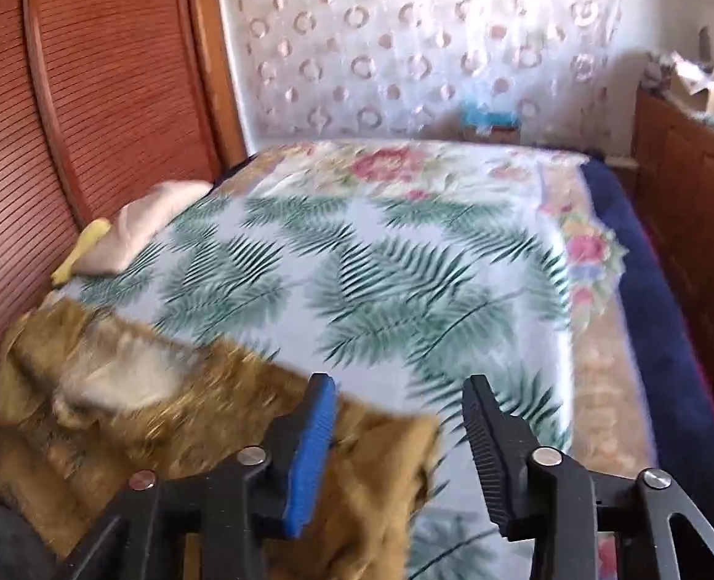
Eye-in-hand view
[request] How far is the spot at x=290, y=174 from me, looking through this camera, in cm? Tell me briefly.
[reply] The estimated depth of the spot at x=290, y=174 from the camera is 135.2 centimeters.
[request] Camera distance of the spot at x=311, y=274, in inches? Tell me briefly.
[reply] The depth of the spot at x=311, y=274 is 15.5 inches.
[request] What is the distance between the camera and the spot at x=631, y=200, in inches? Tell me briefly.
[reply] The spot at x=631, y=200 is at a depth of 66.2 inches.
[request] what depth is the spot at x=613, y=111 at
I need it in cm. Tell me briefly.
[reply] In this image, the depth of the spot at x=613, y=111 is roughly 158.9 centimeters.
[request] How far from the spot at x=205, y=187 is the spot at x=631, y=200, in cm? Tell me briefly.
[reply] The real-world distance between the spot at x=631, y=200 and the spot at x=205, y=187 is approximately 210.4 centimeters.
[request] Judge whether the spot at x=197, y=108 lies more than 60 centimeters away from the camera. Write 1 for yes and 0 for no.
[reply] 1
